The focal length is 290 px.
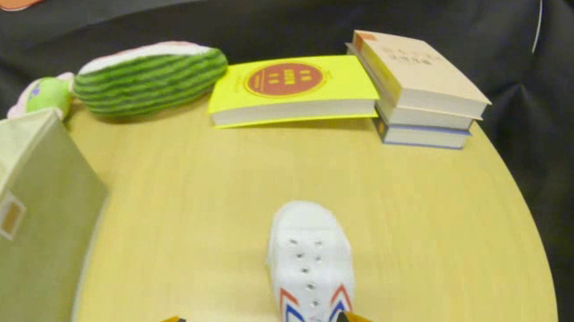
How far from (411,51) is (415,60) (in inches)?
2.49

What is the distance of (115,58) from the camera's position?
0.40 meters

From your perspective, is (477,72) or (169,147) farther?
(477,72)

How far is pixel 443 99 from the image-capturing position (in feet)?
1.28

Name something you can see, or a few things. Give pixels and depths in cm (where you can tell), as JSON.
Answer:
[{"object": "yellow book", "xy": [293, 91], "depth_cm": 45.7}, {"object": "box", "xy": [6, 231]}, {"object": "striped green plush", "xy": [150, 78], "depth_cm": 41.9}, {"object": "table", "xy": [446, 240], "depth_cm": 32.2}]

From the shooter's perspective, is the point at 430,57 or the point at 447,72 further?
the point at 430,57

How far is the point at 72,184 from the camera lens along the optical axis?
0.900 ft

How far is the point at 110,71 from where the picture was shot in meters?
0.39

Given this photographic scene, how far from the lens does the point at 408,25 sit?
0.62 meters

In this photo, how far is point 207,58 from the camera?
0.48 metres

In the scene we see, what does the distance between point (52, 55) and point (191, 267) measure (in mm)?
789

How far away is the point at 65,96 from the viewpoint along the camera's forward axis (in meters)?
0.46

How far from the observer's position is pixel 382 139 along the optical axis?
467mm

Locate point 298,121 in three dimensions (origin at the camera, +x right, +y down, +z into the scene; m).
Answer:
(0.020, -0.079, 0.499)

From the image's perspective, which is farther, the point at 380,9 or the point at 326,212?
the point at 380,9

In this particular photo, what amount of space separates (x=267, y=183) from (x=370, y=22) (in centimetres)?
56.3

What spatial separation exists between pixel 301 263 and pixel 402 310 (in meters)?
0.13

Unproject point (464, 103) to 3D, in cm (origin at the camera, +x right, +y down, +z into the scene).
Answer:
(28.5, -12.0, 38.8)
